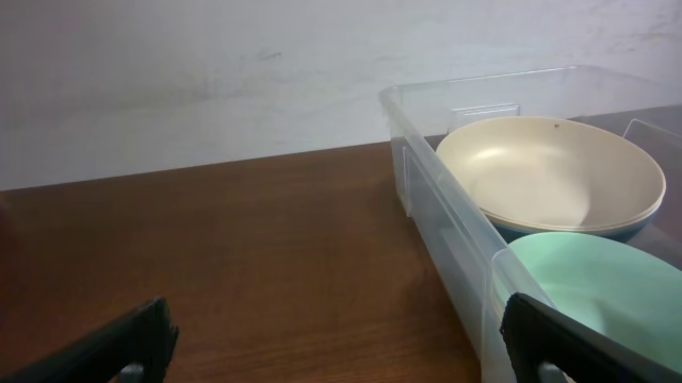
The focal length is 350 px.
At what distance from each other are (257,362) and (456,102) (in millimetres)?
364

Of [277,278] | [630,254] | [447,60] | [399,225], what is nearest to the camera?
[630,254]

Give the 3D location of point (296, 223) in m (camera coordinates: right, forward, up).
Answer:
(-0.058, 0.438, -0.040)

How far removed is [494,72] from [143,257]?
604 millimetres

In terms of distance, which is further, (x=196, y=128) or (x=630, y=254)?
(x=196, y=128)

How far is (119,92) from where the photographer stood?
0.548m

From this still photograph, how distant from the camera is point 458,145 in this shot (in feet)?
1.385

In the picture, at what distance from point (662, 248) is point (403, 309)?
0.271 meters

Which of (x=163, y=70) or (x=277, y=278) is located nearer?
(x=277, y=278)

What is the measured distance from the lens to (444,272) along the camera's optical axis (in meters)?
0.330

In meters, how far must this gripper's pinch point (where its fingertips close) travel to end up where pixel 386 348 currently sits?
0.207

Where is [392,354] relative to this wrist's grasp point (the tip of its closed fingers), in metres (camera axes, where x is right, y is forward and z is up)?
(0.040, 0.176, -0.094)

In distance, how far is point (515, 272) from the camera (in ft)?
0.508

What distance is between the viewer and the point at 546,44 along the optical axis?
57.9cm

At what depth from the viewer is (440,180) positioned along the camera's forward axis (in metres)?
0.232

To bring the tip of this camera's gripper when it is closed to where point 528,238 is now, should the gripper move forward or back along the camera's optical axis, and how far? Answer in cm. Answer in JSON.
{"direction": "forward", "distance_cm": 17.1}

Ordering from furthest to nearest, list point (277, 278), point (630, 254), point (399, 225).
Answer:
point (399, 225)
point (277, 278)
point (630, 254)

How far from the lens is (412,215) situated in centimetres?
41.8

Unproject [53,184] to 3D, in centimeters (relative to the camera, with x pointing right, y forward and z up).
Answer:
(-51.6, 61.1, 1.4)

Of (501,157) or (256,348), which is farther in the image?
(501,157)

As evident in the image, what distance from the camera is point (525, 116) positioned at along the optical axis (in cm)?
43.0

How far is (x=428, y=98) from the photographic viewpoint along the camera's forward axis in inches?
16.83

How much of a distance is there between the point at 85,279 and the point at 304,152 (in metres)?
0.370

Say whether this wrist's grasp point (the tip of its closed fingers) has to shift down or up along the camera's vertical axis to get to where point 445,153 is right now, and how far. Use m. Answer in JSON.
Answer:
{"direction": "up", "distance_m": 0.079}

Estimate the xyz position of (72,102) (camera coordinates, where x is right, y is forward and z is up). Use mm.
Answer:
(-433, 549, 145)

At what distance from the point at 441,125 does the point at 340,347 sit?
0.978ft

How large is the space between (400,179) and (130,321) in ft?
1.224
